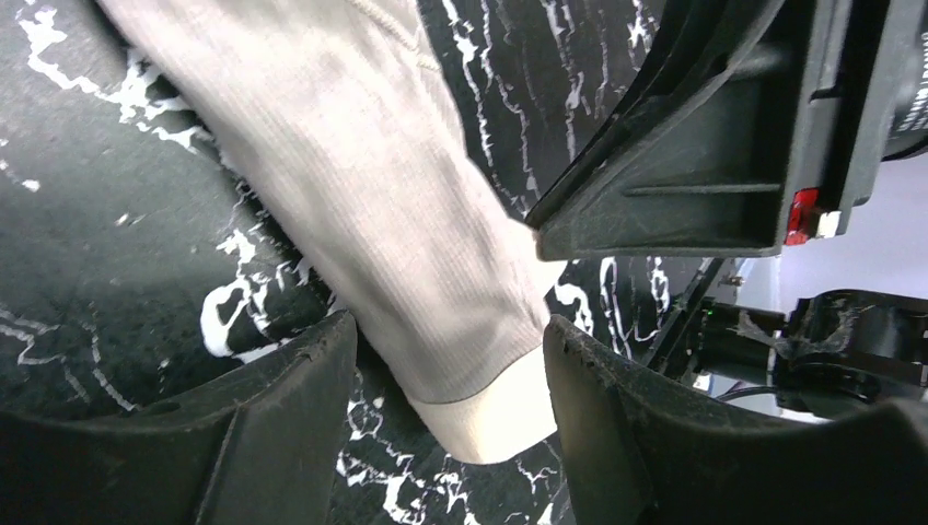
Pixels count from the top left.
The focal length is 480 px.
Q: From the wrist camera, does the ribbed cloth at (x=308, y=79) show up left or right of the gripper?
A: Left, I think.
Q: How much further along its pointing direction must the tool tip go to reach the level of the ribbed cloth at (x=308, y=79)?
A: Still 32 millimetres.
